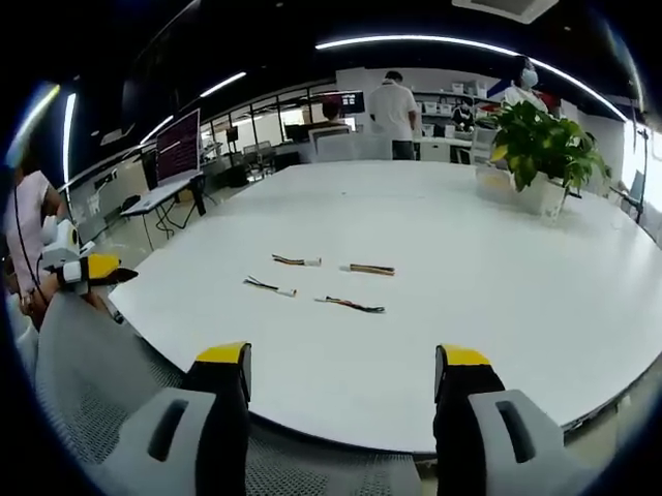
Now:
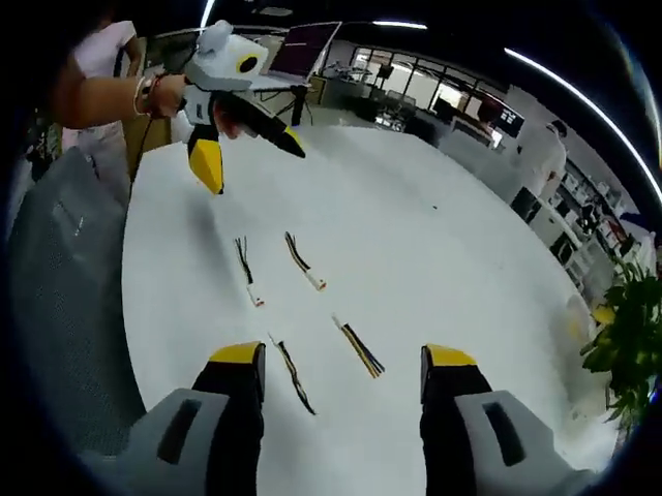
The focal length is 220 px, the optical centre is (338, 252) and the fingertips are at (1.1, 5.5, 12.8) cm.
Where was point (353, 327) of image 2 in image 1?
[357, 263]
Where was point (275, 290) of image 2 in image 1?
[297, 281]
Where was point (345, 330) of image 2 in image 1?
[355, 267]
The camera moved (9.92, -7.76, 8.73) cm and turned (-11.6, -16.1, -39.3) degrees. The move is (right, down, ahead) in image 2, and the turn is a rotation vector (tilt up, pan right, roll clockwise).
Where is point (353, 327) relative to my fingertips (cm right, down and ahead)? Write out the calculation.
In image 1: (357, 263)
Lens distortion: small
Without the rotation = (357, 263) rotated by (11.6, 16.1, 39.3) degrees = (421, 253)
Shift in y = 253 − 327 = -74 px
Pixels from centre = 253 − 252 = 1 px
Depth = (focal length × move down − pixels from centre × move ahead) / shift = (220 × (-7.76) − 1 × 8.73) / (-74) = (-1707.2 − 8.73) / (-74) = -1715.93 / (-74) = 23.2 cm
Right of the camera ≈ 1.7 cm
Down from the camera ≈ 8.3 cm
Offset = (right, down, depth) − fingertips = (1.7, 8.3, 23.2) − (1.1, 5.5, 12.8) = (0.6, 2.8, 10.4) cm
Is that point where the fingertips would close? no
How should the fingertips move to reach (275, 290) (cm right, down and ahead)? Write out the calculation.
In image 1: (297, 281)
Lens distortion: small
Without the rotation = (297, 281) rotated by (11.6, 16.1, 39.3) degrees = (361, 228)
Shift in x = 361 − 275 = 86 px
Pixels from centre = 361 − 338 = 23 px
Depth = (focal length × move right − pixels from centre × move ahead) / shift = (220 × 9.92 − 23 × 8.73) / 86 = (2182.4 − 200.79) / 86 = 1981.61 / 86 = 23.0 cm
Right of the camera ≈ -6.8 cm
Down from the camera ≈ 4.2 cm
Offset = (right, down, depth) − fingertips = (-6.8, 4.2, 23.0) − (1.1, 5.5, 12.8) = (-7.9, -1.3, 10.2) cm
Is that point where the fingertips would close? no
